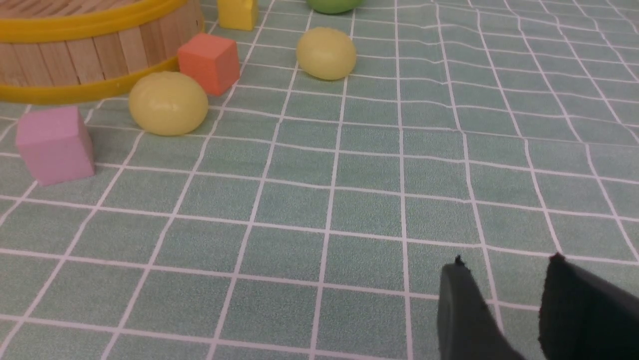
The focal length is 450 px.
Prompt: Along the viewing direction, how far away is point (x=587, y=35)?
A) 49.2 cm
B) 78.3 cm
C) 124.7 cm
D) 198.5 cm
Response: A

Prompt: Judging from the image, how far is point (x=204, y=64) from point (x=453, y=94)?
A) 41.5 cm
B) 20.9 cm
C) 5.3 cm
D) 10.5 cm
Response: B

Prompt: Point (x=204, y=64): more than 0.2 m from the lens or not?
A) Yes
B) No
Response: A

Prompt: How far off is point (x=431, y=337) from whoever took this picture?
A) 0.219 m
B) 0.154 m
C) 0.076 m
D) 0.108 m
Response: A

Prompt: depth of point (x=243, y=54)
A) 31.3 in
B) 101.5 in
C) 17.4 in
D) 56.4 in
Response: C

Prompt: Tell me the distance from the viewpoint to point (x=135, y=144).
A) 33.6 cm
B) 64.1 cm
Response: A

